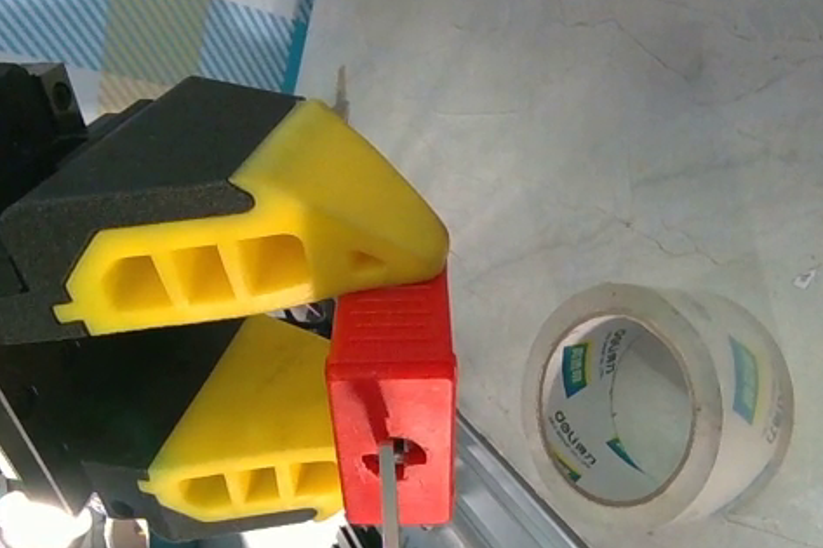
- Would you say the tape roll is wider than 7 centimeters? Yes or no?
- yes
